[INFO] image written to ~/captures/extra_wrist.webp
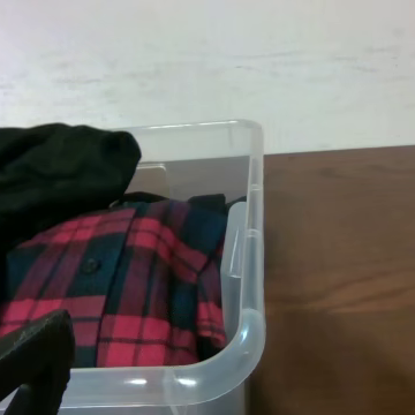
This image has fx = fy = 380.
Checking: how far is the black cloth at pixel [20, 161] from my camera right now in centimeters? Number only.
31.0
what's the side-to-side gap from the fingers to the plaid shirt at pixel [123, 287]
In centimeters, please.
left 7.7
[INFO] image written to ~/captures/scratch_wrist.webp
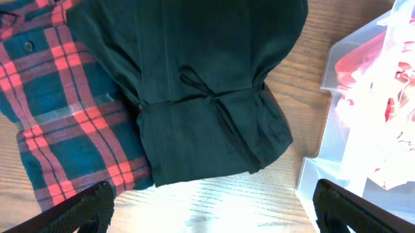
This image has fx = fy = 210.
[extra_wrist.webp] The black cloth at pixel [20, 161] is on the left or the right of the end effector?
left
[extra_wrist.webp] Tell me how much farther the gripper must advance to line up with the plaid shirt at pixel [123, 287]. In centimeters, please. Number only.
10.0
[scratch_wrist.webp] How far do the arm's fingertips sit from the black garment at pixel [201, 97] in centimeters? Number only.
17.3
